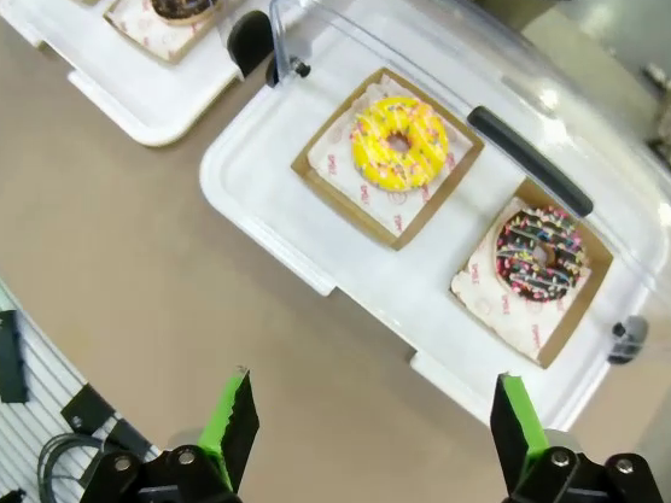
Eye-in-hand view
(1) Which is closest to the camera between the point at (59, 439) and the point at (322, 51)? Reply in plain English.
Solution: That would be the point at (322, 51).
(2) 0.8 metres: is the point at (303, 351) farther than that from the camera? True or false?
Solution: False
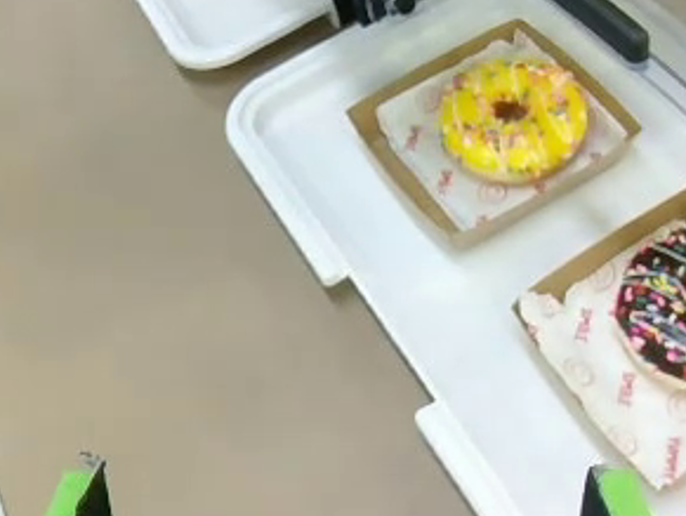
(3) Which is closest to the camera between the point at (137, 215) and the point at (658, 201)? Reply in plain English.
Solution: That would be the point at (658, 201).
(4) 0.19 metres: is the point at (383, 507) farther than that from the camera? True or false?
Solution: True
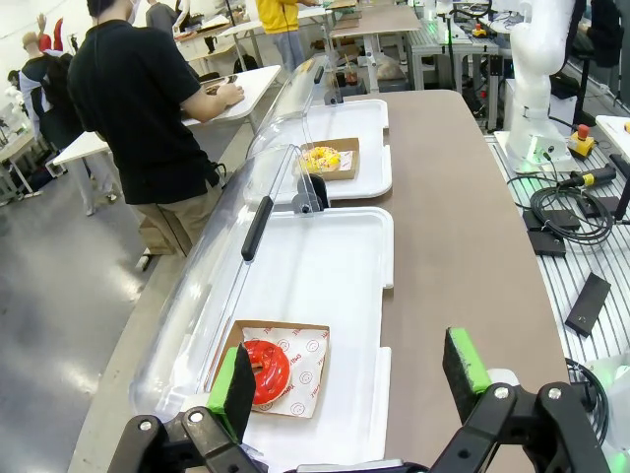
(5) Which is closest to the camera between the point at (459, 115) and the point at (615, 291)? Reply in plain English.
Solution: That would be the point at (615, 291).
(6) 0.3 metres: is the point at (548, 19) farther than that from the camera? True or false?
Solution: True
